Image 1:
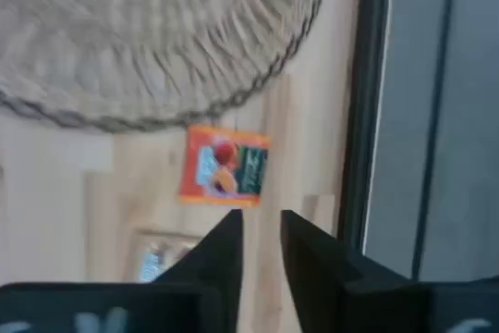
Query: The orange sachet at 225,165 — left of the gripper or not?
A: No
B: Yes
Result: B: Yes
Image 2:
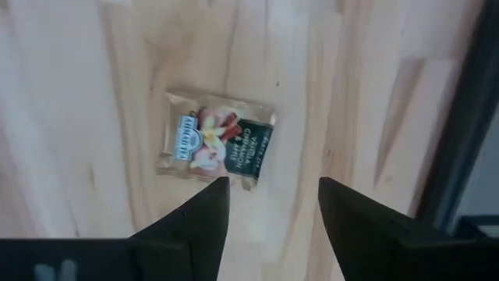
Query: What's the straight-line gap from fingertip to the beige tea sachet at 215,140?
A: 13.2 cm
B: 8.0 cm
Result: B: 8.0 cm
